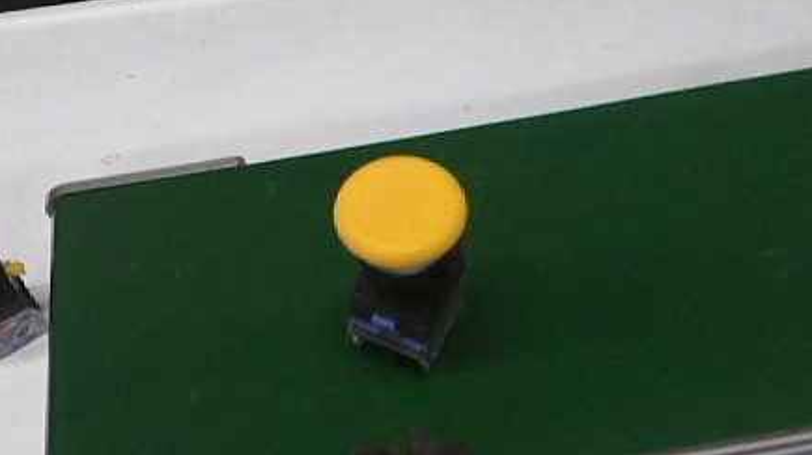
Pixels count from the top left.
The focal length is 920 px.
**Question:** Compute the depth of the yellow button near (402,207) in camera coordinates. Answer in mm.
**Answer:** 261 mm

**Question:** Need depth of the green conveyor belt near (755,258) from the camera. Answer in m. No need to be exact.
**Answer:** 0.34 m

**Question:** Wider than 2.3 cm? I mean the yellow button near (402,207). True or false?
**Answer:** True

